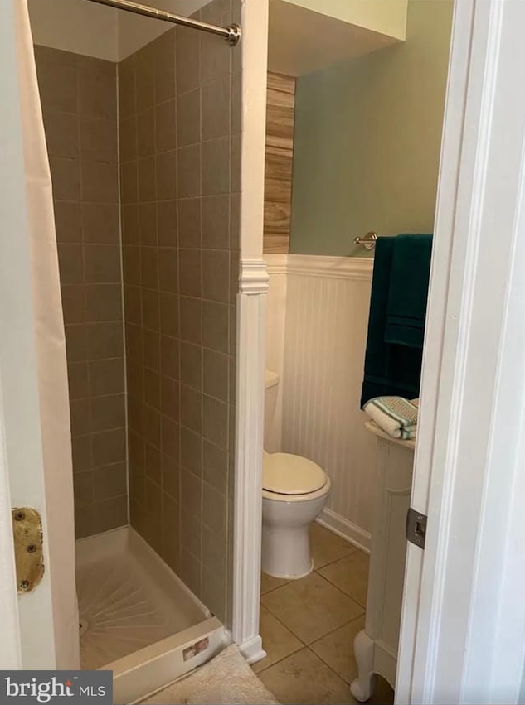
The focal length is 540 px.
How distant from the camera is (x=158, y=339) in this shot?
77.5 inches

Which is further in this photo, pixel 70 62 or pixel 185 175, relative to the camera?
pixel 70 62

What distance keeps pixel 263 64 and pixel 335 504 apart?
1.86 m

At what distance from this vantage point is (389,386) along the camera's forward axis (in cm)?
203

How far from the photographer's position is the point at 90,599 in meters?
2.04

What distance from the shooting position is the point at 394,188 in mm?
2056

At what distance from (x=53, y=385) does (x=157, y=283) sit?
962 millimetres

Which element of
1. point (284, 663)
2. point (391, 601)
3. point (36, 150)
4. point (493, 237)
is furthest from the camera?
point (284, 663)

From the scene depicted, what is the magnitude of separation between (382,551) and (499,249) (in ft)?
3.53

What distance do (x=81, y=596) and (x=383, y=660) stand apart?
1.16 metres

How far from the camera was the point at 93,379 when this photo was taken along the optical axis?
2207 millimetres

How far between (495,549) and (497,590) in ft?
0.19

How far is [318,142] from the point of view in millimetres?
2327

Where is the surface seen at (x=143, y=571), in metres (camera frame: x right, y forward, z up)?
(-0.48, 2.17, -0.88)

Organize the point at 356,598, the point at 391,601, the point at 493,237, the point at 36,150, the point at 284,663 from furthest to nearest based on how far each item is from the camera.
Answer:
the point at 356,598 > the point at 284,663 > the point at 391,601 > the point at 36,150 > the point at 493,237

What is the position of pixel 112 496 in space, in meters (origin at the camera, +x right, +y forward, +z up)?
(-0.65, 2.32, -0.63)

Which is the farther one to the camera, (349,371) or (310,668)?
(349,371)

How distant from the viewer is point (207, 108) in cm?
153

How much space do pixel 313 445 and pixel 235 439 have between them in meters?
1.05

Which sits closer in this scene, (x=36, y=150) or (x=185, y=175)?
(x=36, y=150)

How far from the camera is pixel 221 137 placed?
1.49 metres

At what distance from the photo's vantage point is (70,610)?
3.84 feet

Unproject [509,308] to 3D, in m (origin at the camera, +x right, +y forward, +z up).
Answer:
(0.30, 0.64, 0.05)
